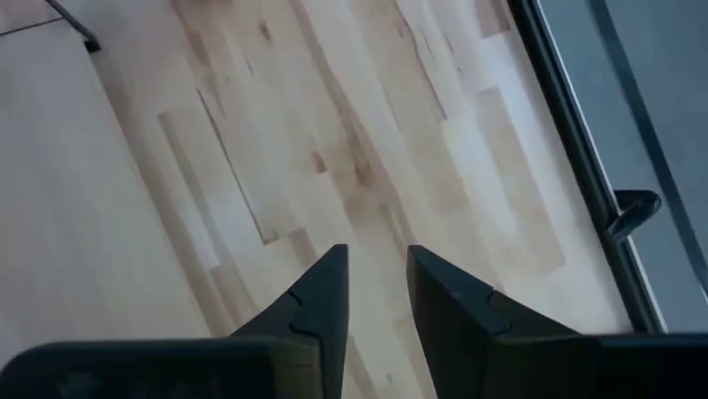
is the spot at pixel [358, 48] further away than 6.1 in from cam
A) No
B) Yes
B)
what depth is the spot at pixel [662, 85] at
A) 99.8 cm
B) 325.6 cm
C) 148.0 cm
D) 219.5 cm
C)
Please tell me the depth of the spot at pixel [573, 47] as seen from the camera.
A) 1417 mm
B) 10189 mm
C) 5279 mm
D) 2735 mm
A)
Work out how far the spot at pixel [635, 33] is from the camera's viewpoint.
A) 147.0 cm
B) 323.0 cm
A)
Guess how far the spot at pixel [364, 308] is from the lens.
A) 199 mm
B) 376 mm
B)
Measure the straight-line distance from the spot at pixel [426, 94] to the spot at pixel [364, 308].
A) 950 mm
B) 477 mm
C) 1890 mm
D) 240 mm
D)
